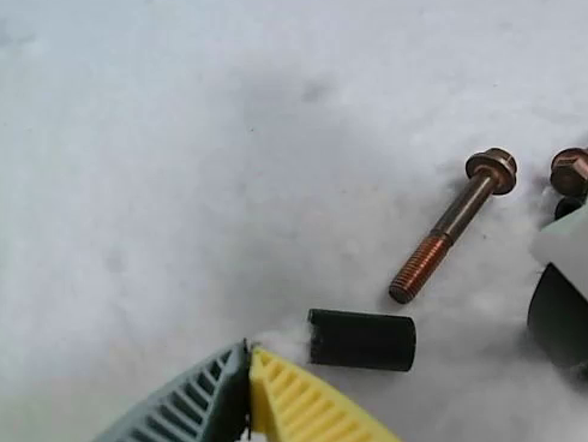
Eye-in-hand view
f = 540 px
**Depth reading at the lone sleeve?
a) 31.3 centimeters b) 58.1 centimeters c) 16.8 centimeters**
c)

**Give me the width of the lone sleeve, please.
a) 4.4 centimeters b) 1.7 centimeters c) 2.8 centimeters**
b)

**Please estimate the real-world length of the lone sleeve, taking its longest visible dimension.
a) 3.3 centimeters b) 6.1 centimeters**
a)

